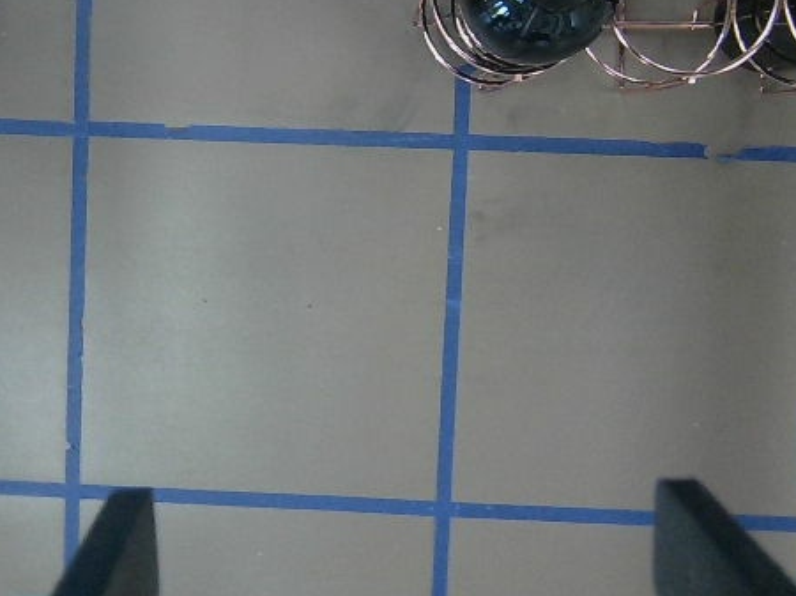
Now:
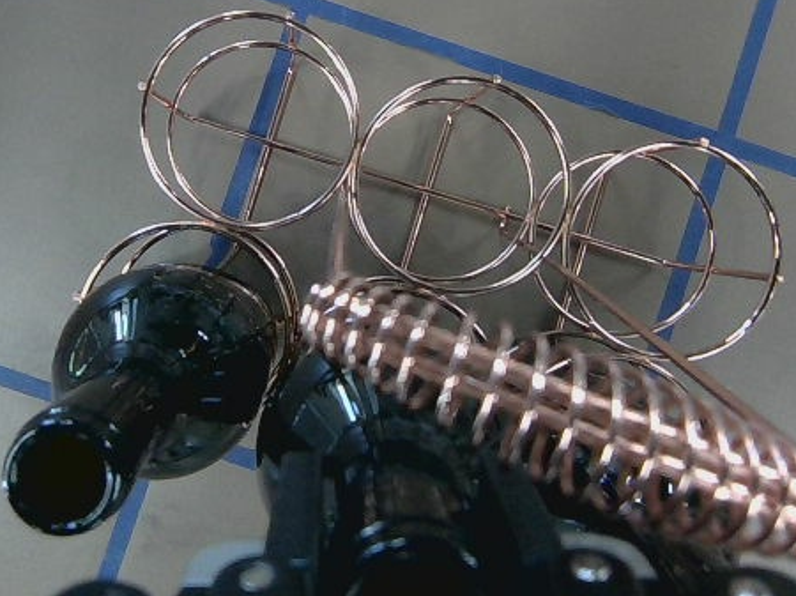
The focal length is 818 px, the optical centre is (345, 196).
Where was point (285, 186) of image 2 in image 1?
out of view
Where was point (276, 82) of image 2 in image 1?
out of view
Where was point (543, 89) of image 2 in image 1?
out of view
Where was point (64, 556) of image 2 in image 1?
[415, 265]
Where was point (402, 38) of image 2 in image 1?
out of view
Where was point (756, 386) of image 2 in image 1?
out of view
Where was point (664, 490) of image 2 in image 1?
out of view
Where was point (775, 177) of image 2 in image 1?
out of view
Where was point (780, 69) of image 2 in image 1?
out of view
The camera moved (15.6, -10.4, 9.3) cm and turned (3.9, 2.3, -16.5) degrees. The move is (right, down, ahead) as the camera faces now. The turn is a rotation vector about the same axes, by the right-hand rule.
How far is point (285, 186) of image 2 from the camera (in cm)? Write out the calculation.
Same point in image 1: out of view, so can't triangulate
Depth by eye ≈ 43.8 cm
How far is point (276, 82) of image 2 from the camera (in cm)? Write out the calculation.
Same point in image 1: out of view, so can't triangulate
Depth by eye ≈ 43.9 cm
